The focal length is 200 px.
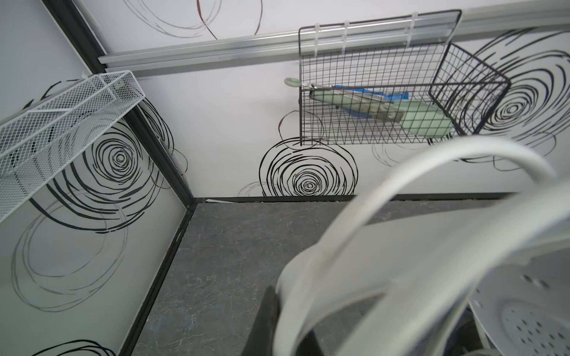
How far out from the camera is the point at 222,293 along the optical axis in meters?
0.480

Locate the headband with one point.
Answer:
(401, 172)

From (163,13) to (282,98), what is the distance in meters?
0.274

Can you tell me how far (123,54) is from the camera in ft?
1.329

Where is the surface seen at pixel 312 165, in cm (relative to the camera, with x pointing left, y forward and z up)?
(-9.1, 61.1, 4.3)

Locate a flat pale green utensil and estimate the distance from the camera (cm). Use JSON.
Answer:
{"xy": [425, 120], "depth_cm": 28.9}

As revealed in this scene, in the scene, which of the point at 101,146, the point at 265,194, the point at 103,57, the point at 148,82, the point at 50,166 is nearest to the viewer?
the point at 50,166

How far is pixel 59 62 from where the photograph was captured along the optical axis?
0.371 m

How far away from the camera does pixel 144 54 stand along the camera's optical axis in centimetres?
39.9

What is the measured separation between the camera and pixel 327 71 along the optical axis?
39.6cm

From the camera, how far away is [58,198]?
0.366 meters

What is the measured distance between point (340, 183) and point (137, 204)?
58.5 centimetres

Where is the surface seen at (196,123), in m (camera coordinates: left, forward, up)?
(0.238, 0.547, 0.148)

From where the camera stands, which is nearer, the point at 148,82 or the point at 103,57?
the point at 103,57

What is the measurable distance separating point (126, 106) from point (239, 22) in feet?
0.881

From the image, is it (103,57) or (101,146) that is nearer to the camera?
(103,57)

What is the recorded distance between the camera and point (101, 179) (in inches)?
17.36

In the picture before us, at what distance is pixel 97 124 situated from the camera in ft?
1.138

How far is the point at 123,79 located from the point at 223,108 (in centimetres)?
20.2
